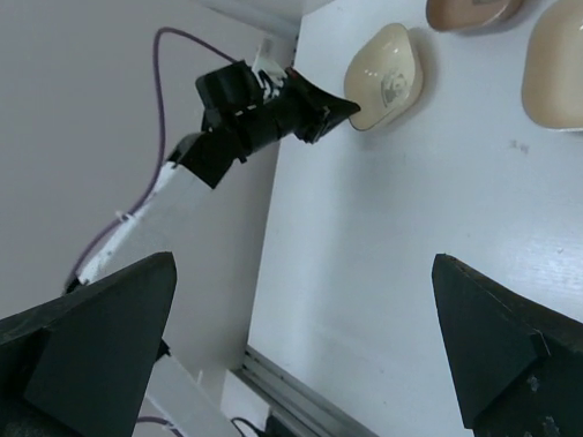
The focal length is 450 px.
> Find the depth of pixel (478, 158). Give it in inches. Digits only.
20.5
> Compare the depth of pixel (34, 277) and pixel (509, 379); which is closer to the camera?
pixel (509, 379)
> What's the depth of pixel (449, 122) in this frame? Give it in inches. Digits only.
22.3
> What is the distance between pixel (449, 122) and pixel (34, 277), measured point to point? Give it in inches. Digits only.
28.3
> Which is nearer in depth, pixel (582, 25) or pixel (531, 415)?
pixel (531, 415)
> How far does pixel (264, 128) sit from pixel (582, 25)? Give it in inches. Digits only.
15.0
